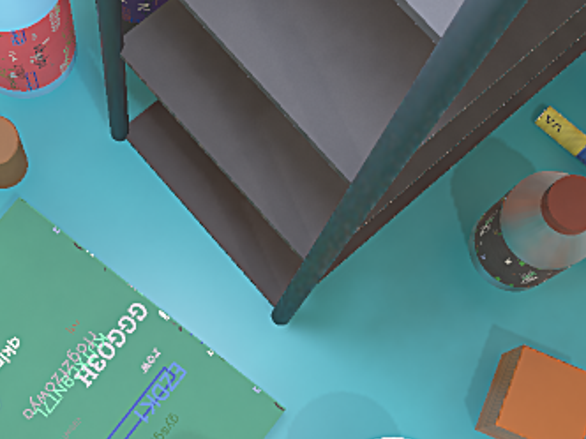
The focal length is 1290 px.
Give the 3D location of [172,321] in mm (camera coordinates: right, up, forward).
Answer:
(-72, -60, 761)

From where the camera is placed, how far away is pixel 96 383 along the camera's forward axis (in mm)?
749

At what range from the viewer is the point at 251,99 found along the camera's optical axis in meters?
0.646

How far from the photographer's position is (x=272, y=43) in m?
0.490

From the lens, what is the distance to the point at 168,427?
0.748 m

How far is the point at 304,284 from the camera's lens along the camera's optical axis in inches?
25.28

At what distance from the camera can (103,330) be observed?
756 millimetres

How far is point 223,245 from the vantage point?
0.785 metres

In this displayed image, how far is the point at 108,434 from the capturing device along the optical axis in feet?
2.439

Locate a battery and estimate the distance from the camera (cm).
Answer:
(574, 140), 81.5 cm
